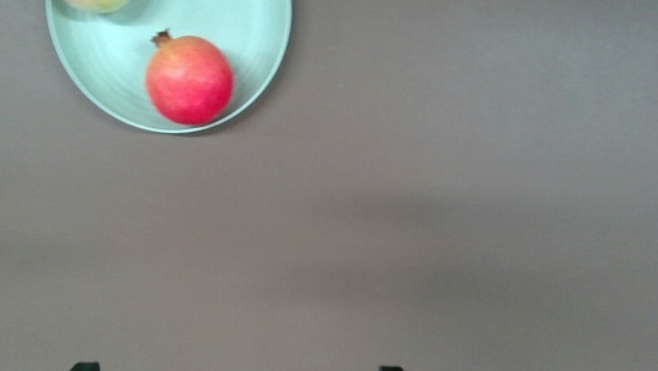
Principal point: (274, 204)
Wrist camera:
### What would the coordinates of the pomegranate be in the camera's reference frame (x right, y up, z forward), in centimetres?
(-7.5, 11.1, 41.2)

